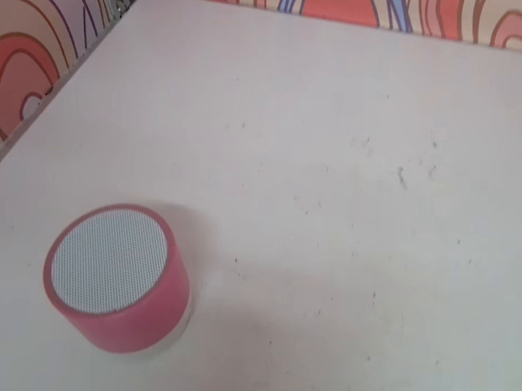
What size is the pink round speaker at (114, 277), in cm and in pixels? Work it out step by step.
Physical size ≈ 7.1 cm
Edges: (91, 212), (141, 350)
Size in pixels = sqrt((141 - 91)^2 + (350 - 212)^2) = 147 px
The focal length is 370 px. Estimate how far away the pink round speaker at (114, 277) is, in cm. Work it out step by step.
Distance from the camera = focal length * physical size / size in pixels = 370 * 7.1 / 147 = 17.9 cm
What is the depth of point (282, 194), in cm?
28.3
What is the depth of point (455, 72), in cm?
38.1
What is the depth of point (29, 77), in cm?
37.6
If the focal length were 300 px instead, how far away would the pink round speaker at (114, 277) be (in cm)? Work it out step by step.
Distance from the camera = focal length * physical size / size in pixels = 300 * 7.1 / 147 = 14.5 cm
